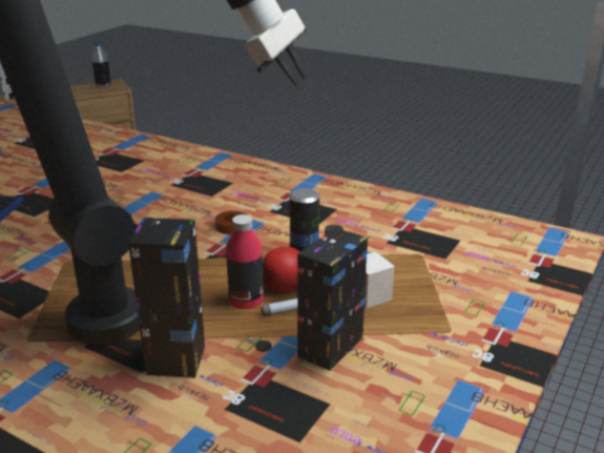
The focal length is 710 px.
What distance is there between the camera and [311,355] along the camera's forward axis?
102.1 cm

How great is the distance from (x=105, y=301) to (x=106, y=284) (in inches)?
1.14

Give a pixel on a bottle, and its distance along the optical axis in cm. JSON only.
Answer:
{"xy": [244, 265], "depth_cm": 110.7}

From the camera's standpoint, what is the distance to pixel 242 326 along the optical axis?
43.56 inches

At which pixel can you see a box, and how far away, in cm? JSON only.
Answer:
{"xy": [331, 296], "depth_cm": 95.2}

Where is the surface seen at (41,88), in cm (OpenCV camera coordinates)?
(-32.7, -17.3, 87.4)

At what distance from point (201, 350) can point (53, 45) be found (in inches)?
18.38

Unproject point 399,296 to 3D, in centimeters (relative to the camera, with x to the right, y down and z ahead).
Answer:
(16.2, 11.7, 118.2)

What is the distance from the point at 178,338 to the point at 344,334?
0.24m

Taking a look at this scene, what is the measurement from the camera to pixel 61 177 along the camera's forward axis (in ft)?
3.09

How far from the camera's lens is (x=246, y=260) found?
1104 millimetres

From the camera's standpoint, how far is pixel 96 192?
0.98m

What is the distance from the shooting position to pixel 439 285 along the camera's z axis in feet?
3.99

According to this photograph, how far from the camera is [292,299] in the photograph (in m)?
1.18

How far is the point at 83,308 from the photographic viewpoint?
42.05 inches
